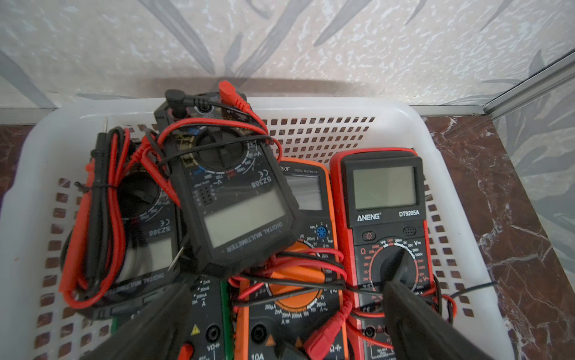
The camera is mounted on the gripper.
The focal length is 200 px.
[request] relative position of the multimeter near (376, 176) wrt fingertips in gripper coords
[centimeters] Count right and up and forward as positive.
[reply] [8.2, 0.6, 10.3]
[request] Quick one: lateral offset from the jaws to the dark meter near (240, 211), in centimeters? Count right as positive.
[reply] -2.7
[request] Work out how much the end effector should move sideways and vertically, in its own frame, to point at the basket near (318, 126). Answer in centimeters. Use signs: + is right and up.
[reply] [3.6, 3.5]
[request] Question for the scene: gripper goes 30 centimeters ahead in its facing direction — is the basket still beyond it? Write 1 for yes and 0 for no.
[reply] 0
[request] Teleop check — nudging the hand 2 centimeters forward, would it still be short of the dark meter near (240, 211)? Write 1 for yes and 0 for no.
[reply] 1
